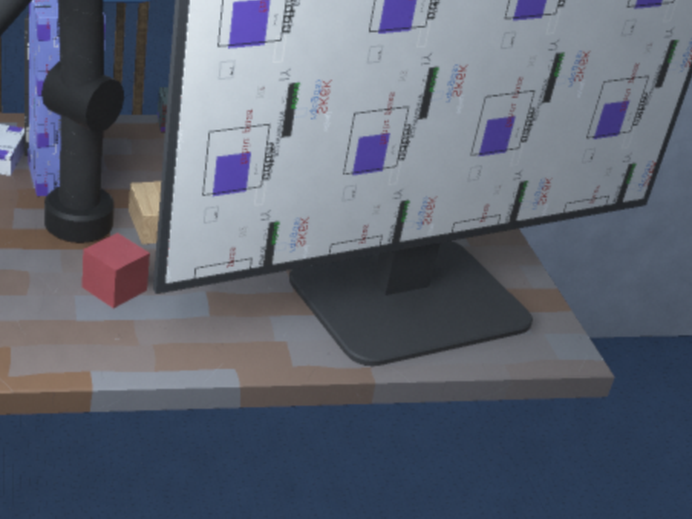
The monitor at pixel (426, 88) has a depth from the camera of 3.6 feet.
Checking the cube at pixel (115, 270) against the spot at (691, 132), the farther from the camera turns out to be the spot at (691, 132).
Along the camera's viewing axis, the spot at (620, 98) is 4.0 feet out.
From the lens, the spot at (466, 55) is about 3.6 feet away.
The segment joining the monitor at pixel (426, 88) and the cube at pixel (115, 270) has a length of 1.1 feet.
